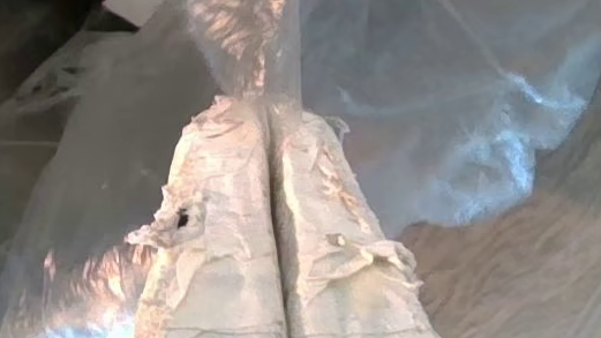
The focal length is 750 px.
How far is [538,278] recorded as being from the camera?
46.7cm

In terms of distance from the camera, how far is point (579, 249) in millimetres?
456

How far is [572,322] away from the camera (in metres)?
0.47

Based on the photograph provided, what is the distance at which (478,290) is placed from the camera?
47.9 cm
